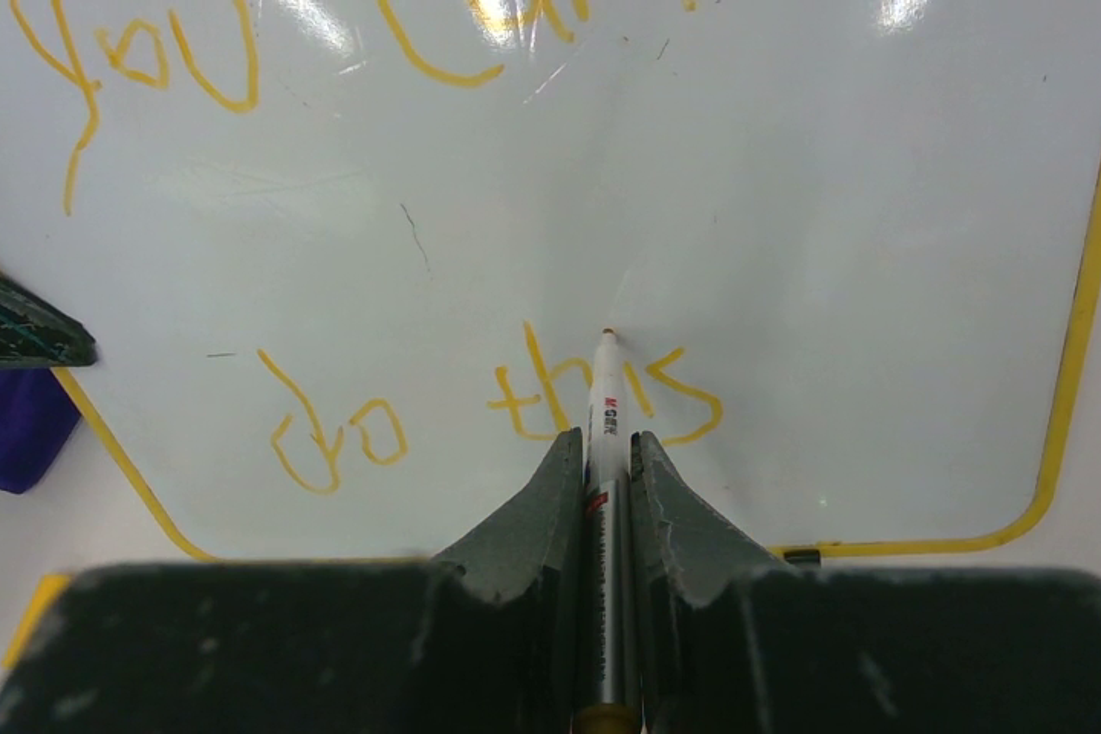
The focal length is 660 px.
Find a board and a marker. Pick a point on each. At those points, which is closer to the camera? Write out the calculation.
Board: at (346, 199), depth ≈ 20.3 cm
Marker: at (607, 696), depth ≈ 7.9 cm
Compare the depths: 7.9 < 20.3
Closer to the camera: marker
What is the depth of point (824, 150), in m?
0.180
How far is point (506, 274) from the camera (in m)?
0.210
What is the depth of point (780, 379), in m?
0.218
